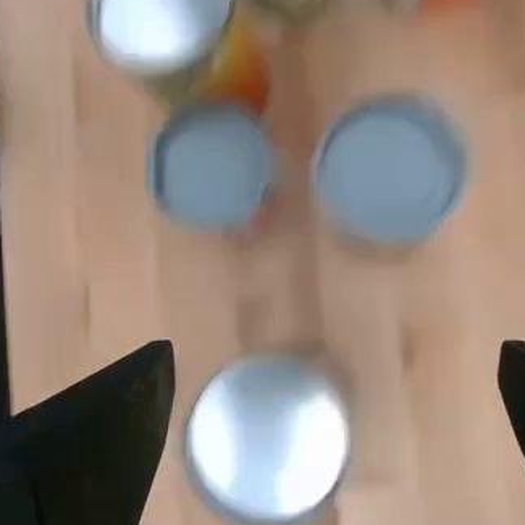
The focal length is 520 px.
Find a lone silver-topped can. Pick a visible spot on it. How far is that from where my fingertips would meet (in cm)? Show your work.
Where the fingertips would meet: at (344, 358), depth ≈ 10.9 cm
Lone silver-topped can: at (265, 436), depth ≈ 19.8 cm
Ahead = object depth − fingertip depth = 19.8 − 10.9 = 8.9 cm
Right of the fingertips ≈ -2.1 cm
Down from the fingertips ≈ 4.5 cm
Straight-line distance = √(ahead² + right² + down²) = √(8.9² + (-2.1)² + 4.5²) = 10.2 cm
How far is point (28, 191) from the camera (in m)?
0.324
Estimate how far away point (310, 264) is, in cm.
29.9
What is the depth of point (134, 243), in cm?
31.2
